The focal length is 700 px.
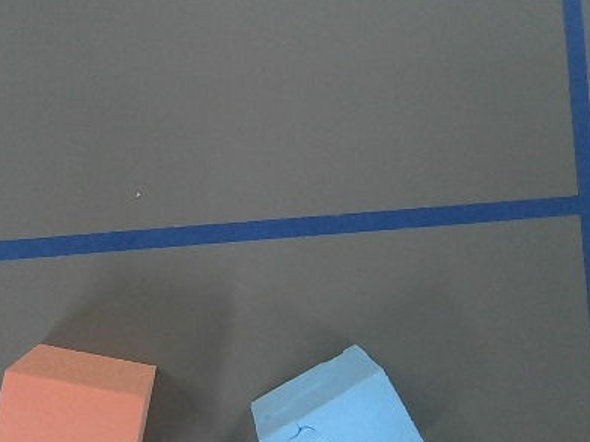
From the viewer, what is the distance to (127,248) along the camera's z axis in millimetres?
347

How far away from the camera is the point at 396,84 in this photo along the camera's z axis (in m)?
0.36

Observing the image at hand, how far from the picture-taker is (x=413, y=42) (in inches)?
14.33

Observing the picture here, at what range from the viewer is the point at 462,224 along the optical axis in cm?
36.9

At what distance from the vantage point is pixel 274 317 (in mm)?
357

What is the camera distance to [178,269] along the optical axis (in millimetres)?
351

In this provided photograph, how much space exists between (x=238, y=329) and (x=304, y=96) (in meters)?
0.12

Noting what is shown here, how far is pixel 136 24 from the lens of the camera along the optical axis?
34.6 centimetres

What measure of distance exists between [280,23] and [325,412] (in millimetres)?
191

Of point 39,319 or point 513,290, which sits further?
point 513,290

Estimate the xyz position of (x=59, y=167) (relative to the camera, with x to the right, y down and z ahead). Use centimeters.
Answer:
(-11.8, -2.7, 34.2)

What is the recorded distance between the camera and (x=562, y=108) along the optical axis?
375 millimetres

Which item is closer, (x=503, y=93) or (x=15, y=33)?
(x=15, y=33)

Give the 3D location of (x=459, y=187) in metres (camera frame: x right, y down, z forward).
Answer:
(0.084, -0.018, 0.368)

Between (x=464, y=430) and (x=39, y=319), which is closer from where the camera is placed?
(x=39, y=319)

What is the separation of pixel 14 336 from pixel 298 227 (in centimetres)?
15.3

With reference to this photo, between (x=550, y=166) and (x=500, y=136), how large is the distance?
3.0 centimetres

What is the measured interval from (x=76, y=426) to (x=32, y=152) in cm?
13.7

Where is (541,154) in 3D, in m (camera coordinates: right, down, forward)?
(0.127, -0.035, 0.374)

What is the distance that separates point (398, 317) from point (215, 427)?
108mm

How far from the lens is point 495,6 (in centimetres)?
36.9
